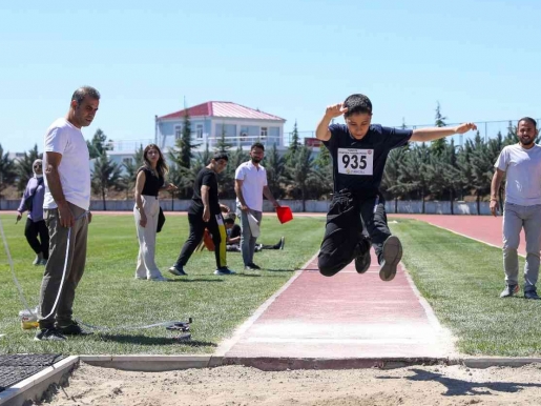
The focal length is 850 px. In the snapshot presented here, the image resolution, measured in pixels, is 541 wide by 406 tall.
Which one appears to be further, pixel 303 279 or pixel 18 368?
pixel 303 279

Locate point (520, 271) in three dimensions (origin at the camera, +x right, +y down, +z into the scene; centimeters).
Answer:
(439, 121, 1474)

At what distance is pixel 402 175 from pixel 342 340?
234 ft

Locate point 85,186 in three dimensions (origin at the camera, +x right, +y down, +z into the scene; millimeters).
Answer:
(-1656, -146, 7625)

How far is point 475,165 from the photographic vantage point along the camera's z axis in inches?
2869

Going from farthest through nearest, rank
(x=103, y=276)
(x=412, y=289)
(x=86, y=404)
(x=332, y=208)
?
(x=103, y=276) > (x=412, y=289) > (x=332, y=208) > (x=86, y=404)

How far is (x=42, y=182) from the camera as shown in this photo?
53.7 feet

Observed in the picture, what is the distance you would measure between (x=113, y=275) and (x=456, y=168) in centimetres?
6382

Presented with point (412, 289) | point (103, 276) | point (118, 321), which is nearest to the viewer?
point (118, 321)

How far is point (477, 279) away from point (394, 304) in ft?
11.8

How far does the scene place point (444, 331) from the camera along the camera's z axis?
25.7 ft

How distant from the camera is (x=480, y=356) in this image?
6498mm

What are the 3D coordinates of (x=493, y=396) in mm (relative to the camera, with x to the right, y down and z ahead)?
(1450, 1255, 5472)

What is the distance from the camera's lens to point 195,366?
6.50m

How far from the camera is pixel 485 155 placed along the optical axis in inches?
2887

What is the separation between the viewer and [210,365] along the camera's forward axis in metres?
6.49

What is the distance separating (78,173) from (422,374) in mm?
3502

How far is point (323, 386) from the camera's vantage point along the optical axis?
5805mm

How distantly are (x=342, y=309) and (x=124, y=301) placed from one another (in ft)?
8.93

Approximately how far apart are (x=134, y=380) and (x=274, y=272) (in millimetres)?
8840

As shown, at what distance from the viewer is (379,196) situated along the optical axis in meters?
7.34

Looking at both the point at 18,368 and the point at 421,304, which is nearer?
the point at 18,368

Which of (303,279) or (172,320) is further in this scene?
(303,279)
